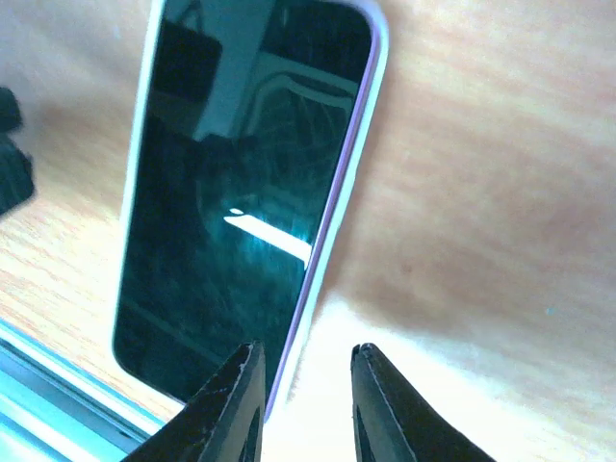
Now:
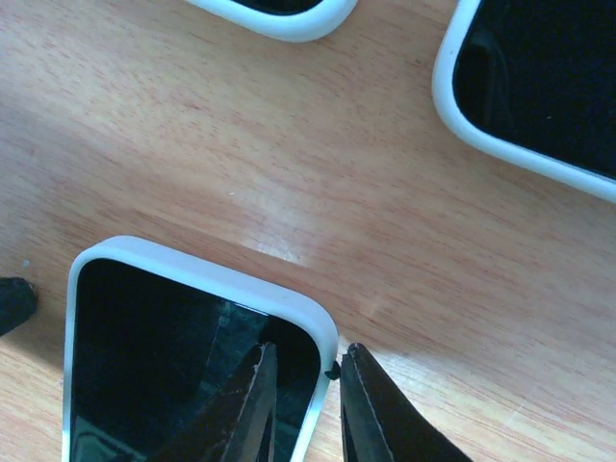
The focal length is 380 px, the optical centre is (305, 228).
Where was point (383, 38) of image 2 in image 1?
out of view
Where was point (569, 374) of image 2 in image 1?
[602, 46]
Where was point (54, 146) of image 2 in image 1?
out of view
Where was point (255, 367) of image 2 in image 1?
on the gripper
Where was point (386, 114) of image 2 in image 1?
out of view
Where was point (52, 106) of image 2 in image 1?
out of view
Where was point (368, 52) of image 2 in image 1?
out of view
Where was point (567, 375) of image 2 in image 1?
[600, 48]
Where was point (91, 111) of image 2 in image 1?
out of view
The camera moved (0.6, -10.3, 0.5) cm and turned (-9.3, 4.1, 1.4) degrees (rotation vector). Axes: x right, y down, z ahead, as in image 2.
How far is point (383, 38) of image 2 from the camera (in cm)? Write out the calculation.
In image 1: out of view, so can't triangulate
Estimated depth ≈ 7.7 cm
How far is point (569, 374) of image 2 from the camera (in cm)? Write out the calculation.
In image 1: (602, 46)
Lens distortion: small
Without the rotation = (602, 46) rotated by (9.3, -4.1, -1.4) degrees = (581, -32)
Disparity in y = -32 - 374 = -406 px
Pixels from centre = -32 - 228 = -260 px
Depth = (focal length × move down - pixels from centre × move ahead) / disparity = (380 × (-10.3) - (-260) × 0.5) / (-406) = (-3914 - (-130)) / (-406) = -3784 / (-406) = 9.3 cm
